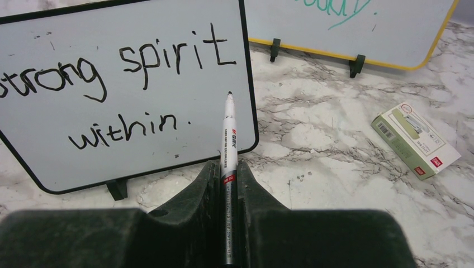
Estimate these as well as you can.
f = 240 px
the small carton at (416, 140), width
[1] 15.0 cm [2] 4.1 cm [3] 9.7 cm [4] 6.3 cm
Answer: 4
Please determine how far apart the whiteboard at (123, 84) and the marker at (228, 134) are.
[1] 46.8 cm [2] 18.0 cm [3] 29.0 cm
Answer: 2
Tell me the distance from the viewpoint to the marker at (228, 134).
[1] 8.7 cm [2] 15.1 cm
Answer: 2
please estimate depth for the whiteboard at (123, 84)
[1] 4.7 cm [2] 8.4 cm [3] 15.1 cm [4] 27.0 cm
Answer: 4
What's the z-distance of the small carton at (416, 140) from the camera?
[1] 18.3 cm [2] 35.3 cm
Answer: 2
